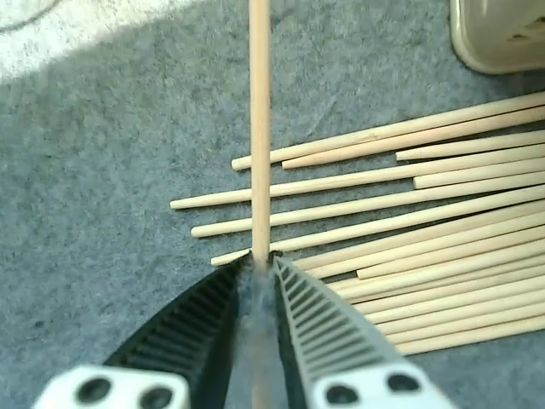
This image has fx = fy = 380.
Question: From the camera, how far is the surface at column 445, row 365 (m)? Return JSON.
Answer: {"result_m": 0.179}

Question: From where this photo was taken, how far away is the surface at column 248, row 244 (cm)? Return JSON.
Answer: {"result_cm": 19.2}

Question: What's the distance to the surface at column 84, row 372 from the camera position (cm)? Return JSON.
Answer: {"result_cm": 7.6}

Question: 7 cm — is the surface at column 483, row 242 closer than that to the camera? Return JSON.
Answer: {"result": false}

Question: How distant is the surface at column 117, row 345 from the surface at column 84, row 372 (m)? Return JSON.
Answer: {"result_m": 0.151}

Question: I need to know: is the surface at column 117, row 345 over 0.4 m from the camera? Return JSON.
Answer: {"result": false}

